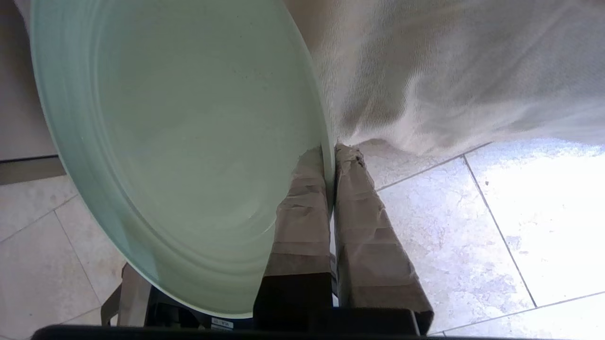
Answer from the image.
Find the distance between the point at (80, 258) and the camera. Answer: 94.5 centimetres
From where this photo was taken, how far away is the point at (126, 160)? Answer: 20.7 centimetres
Please identify which of the point at (12, 218) and the point at (455, 80) is nearest the camera. Answer: The point at (455, 80)
